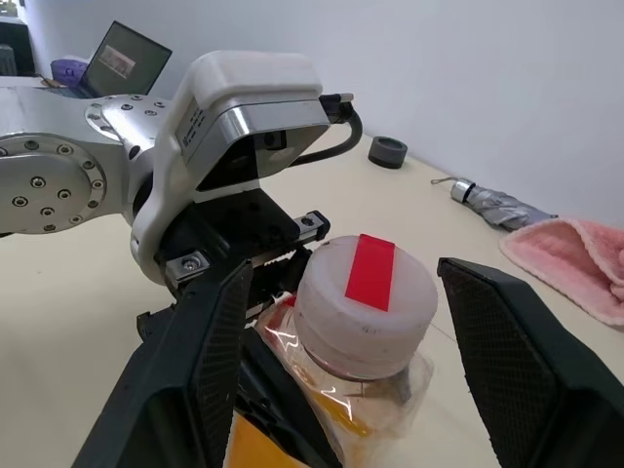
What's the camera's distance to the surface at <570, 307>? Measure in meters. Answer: 0.438 m
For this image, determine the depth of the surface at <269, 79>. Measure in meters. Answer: 0.126 m
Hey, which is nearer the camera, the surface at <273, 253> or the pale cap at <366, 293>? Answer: the pale cap at <366, 293>
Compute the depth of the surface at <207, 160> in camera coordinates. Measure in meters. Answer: 0.131 m
